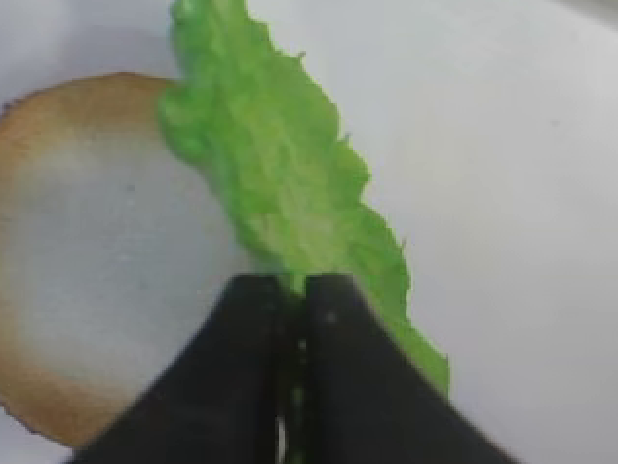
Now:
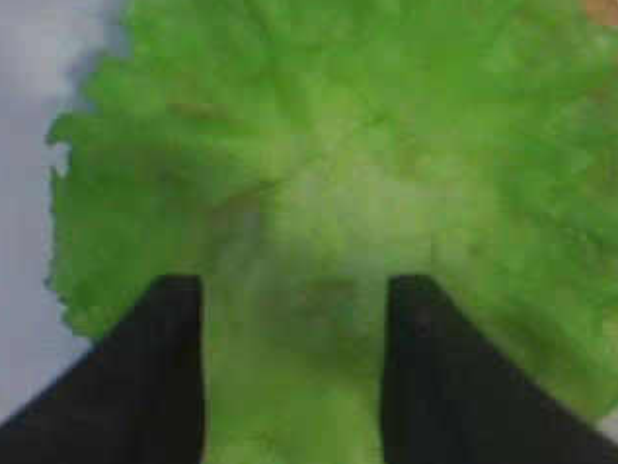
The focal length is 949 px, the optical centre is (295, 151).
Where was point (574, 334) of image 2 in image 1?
hidden
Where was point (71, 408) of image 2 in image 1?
on the gripper
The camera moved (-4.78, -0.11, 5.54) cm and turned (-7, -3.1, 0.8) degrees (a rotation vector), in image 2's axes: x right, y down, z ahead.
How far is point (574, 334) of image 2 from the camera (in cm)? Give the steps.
Match in image 1: hidden, so can't triangulate
Estimated depth ≈ 17.8 cm
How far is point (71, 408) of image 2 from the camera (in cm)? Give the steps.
Match in image 1: it moves with the camera, so can't triangulate
Estimated depth ≈ 8.4 cm
